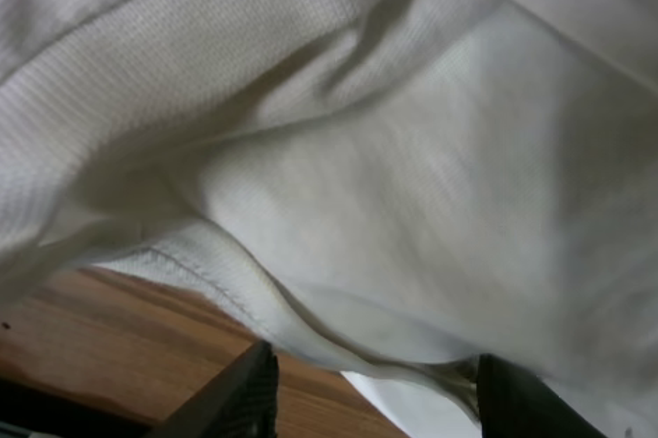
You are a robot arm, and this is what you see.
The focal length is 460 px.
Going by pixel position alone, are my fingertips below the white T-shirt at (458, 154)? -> Yes.
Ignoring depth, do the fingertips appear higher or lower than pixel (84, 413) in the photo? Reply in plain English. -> The fingertips are higher in the photo.
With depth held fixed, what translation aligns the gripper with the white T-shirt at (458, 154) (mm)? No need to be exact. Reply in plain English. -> Shift it 12 millimeters right and 49 millimeters up.
